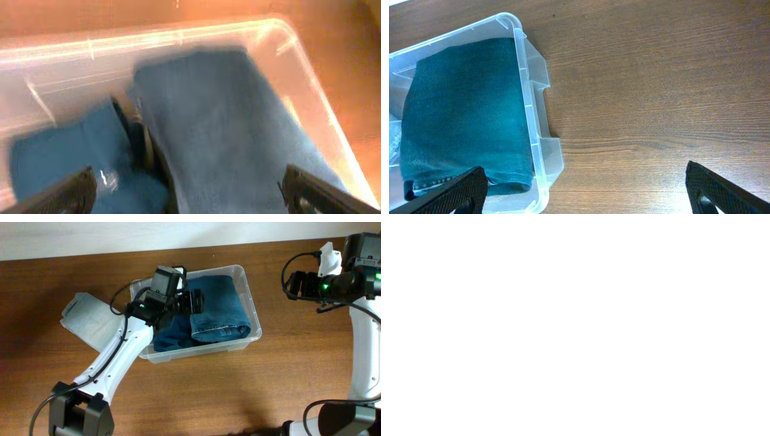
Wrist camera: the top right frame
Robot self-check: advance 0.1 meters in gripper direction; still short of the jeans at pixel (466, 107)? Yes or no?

Yes

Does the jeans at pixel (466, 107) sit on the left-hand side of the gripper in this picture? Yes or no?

Yes

